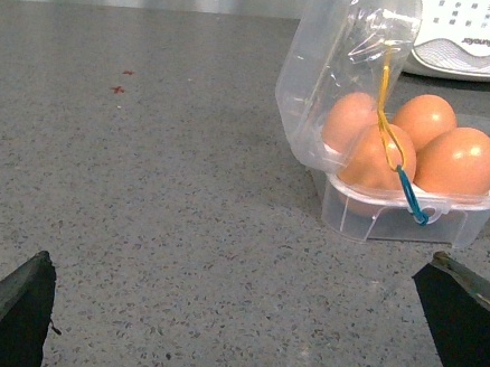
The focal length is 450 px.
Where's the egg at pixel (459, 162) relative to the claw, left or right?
The side of the gripper that the egg at pixel (459, 162) is on is the right.
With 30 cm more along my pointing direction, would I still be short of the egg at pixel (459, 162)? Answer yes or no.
no
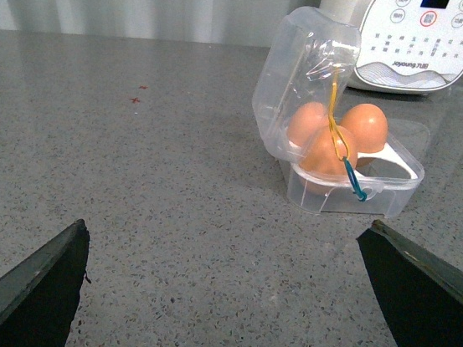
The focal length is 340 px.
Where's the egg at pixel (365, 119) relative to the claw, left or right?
The side of the gripper that the egg at pixel (365, 119) is on is the right.
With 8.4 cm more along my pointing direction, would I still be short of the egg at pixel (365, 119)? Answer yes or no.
yes
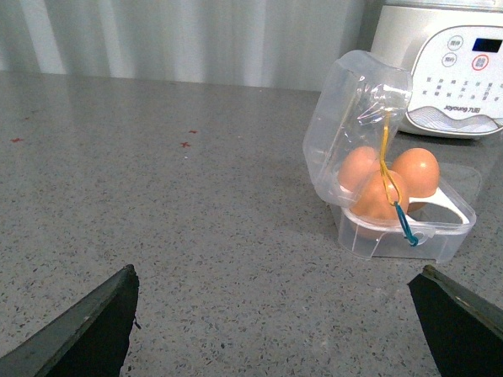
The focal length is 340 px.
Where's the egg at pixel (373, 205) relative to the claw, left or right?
The side of the gripper that the egg at pixel (373, 205) is on is the right.
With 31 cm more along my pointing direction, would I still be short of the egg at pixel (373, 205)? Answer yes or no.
no
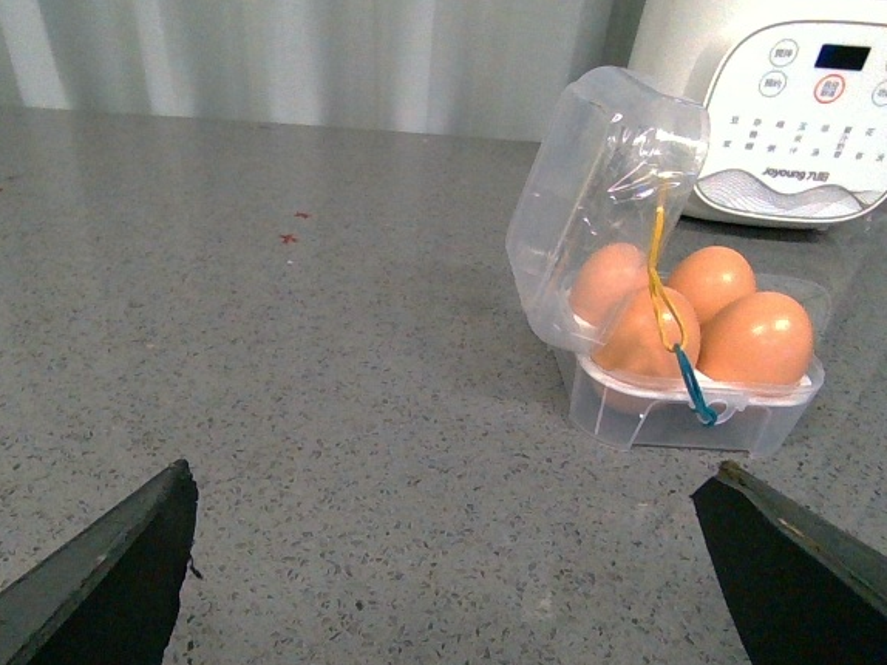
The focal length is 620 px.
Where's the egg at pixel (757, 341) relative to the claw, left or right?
The side of the gripper that the egg at pixel (757, 341) is on is the right.
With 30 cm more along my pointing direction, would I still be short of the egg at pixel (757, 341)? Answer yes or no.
no
